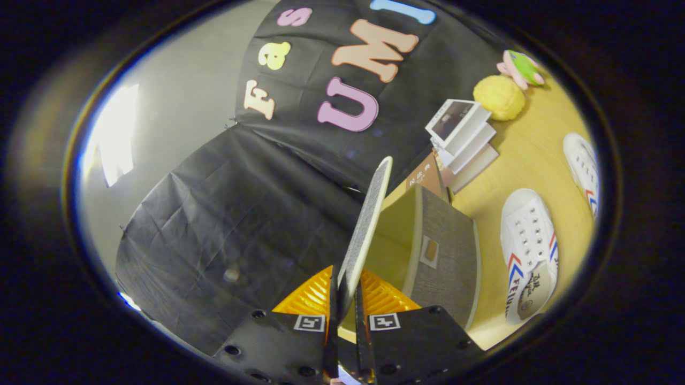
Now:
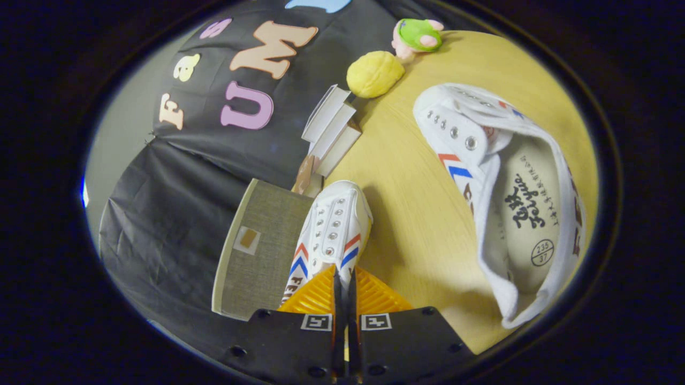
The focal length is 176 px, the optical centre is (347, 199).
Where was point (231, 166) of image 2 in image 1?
[321, 164]
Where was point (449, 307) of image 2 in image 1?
out of view
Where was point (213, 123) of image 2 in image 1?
[308, 118]
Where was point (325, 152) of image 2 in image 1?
[462, 166]
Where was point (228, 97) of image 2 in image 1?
[329, 93]
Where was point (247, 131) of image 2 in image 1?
[344, 131]
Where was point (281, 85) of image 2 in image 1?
[388, 89]
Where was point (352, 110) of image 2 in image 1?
[493, 130]
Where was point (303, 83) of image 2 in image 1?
[412, 91]
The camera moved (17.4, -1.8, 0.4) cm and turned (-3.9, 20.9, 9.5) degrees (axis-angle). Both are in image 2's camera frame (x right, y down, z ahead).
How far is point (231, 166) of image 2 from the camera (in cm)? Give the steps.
In image 1: (321, 164)
Lens distortion: too large to triangulate
Depth by eye ≈ 94.8 cm
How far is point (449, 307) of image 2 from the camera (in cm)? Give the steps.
In image 1: out of view, so can't triangulate
Depth by eye ≈ 9.9 cm
